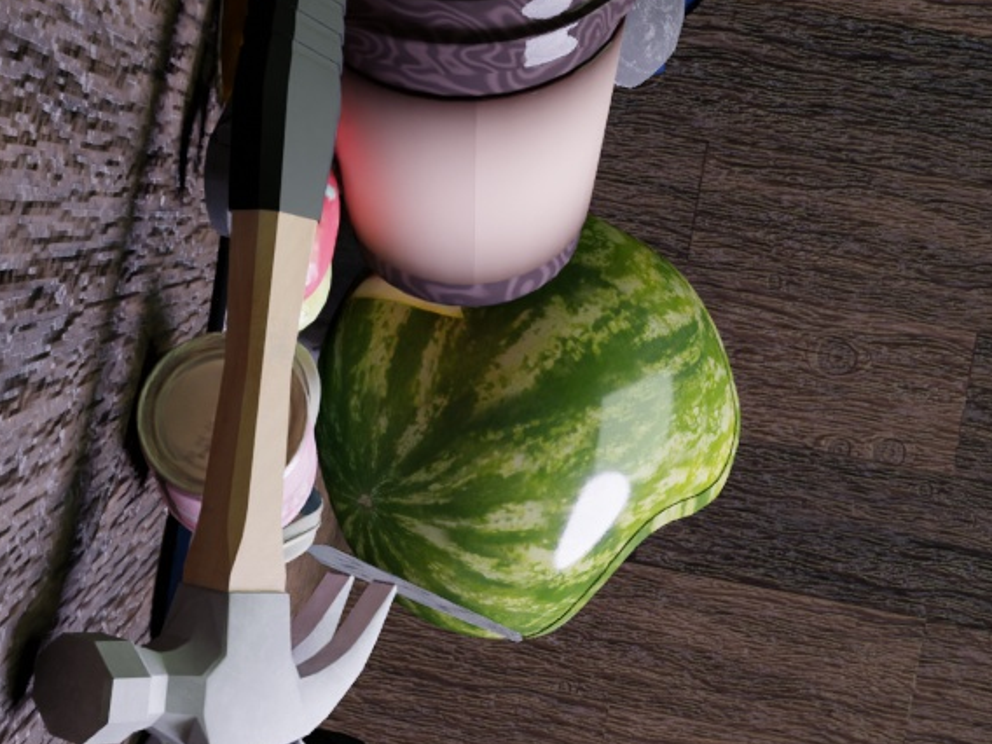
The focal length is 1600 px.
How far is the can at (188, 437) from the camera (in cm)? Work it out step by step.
Opposite edges: (192, 338), (192, 531)
Actual size ≈ 7.6 cm
Apparent size = 531 - 338 = 193 px
Distance from the camera = focal length · actual size / apparent size = 1600 · 7.6 / 193 = 63.0 cm
